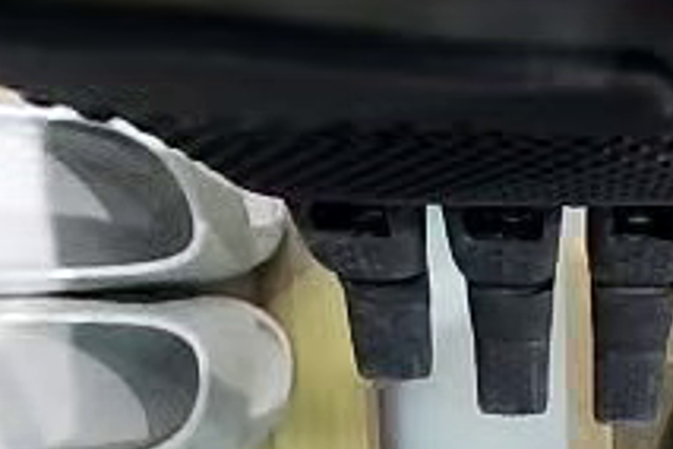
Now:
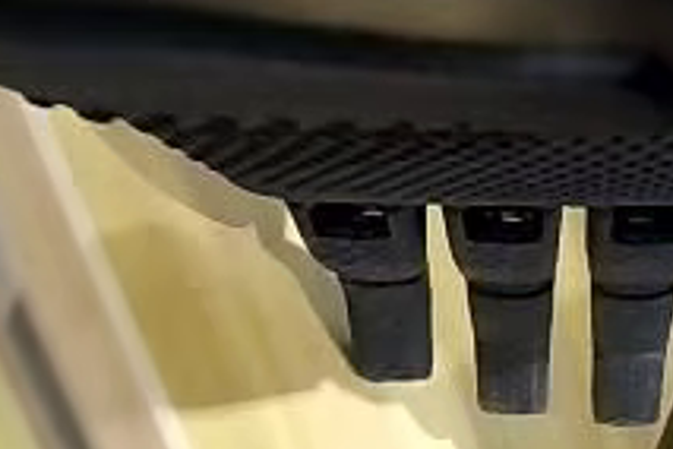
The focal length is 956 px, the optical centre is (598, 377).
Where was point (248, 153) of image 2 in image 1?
on the gripper
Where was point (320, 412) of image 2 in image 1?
out of view
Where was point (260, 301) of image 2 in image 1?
out of view
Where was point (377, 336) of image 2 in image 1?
on the gripper
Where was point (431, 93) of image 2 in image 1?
on the gripper
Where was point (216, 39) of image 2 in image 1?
on the gripper
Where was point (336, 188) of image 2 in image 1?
on the gripper
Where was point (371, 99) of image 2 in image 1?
on the gripper
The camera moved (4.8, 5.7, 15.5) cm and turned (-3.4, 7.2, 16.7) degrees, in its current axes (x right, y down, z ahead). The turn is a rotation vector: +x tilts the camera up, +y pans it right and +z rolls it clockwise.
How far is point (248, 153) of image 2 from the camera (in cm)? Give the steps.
Match in image 1: it moves with the camera, so can't triangulate
Depth ≈ 8.5 cm
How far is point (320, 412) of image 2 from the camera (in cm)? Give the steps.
Match in image 1: out of view, so can't triangulate
Depth ≈ 18.1 cm
